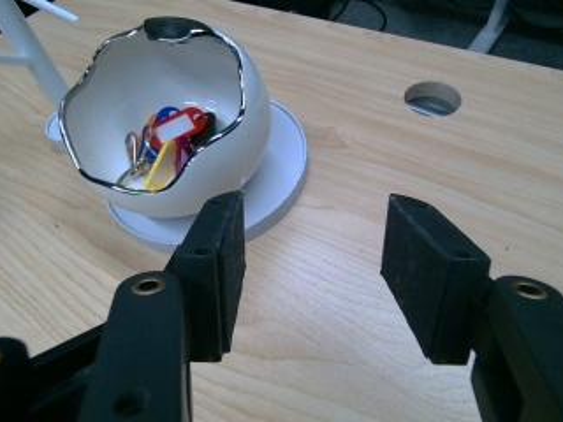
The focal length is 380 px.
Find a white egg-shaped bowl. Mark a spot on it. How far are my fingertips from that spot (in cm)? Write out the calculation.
Where the fingertips would meet: at (314, 233), depth ≈ 11.2 cm
White egg-shaped bowl: at (171, 62), depth ≈ 29.1 cm
Forward = object depth − fingertip depth = 29.1 − 11.2 = 17.9 cm
Right of the fingertips ≈ -9.5 cm
Down from the fingertips ≈ -12.0 cm
Distance = √(forward² + right² + down²) = √(17.9² + (-9.5)² + (-12.0)²) = 23.6 cm
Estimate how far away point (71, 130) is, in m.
0.25
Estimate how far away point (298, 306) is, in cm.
24.6
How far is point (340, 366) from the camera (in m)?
0.22
